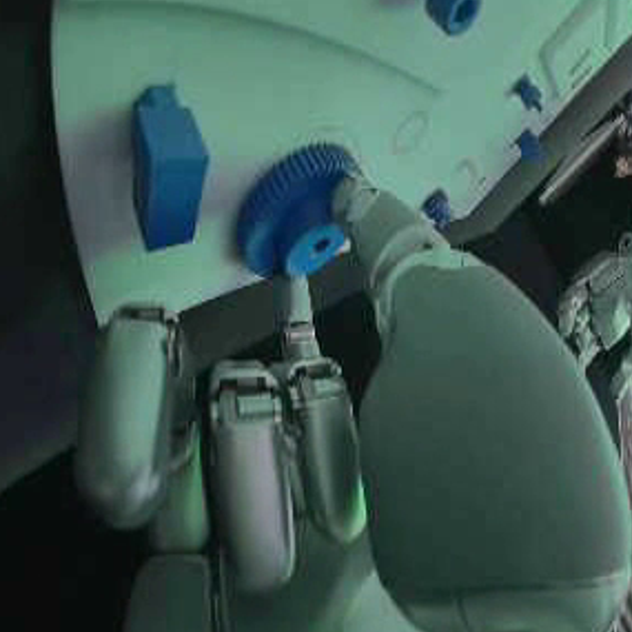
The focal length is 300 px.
<question>Note to self: check how much farther the spot at pixel [557, 220] is from the camera than the spot at pixel [502, 189].</question>
<answer>56.7 inches</answer>
<question>What's the distance from my viewpoint to the gear at [298, 213]?</question>
<answer>4.6 inches</answer>
<question>What depth would a depth sensor at the camera report for the spot at pixel [258, 262]?</question>
<answer>5.0 inches</answer>
<question>At what distance from the camera does the spot at pixel [444, 89] appear?</question>
<answer>4.7 inches</answer>
<question>What distance is there between the gear at [298, 213] and the spot at pixel [557, 220]?</question>
<answer>101.8 inches</answer>
<question>Judging from the image, how far is the spot at pixel [444, 89] from the spot at pixel [258, 262]?</question>
<answer>4.3 inches</answer>
<question>What's the range from the camera to the spot at pixel [398, 18]?</question>
<answer>2.7 inches</answer>
<question>Out of the spot at pixel [559, 118] and the spot at pixel [424, 187], which one is the farther away?</question>
<answer>the spot at pixel [559, 118]</answer>
